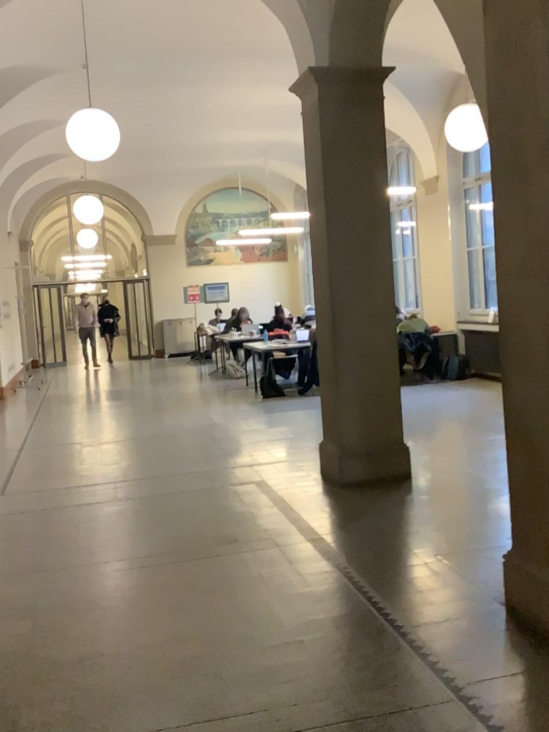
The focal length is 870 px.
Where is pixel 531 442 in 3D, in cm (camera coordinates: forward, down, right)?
(390, 35, 116)

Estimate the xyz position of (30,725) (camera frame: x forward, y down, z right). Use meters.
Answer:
(3.36, 1.34, -0.91)

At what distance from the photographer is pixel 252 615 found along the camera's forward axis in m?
4.30

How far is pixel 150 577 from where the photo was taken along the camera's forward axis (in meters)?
4.92

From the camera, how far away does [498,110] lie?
3.83 meters

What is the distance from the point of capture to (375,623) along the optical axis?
4.09 meters

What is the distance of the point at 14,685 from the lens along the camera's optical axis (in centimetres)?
371

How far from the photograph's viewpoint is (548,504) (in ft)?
12.2

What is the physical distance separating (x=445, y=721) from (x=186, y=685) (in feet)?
3.48

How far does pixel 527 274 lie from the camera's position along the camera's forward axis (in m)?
3.80

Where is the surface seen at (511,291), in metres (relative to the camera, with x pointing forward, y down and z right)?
(4.00, -0.35, 1.10)

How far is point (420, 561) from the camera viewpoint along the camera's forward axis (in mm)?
4845

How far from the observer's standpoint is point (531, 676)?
11.3 feet
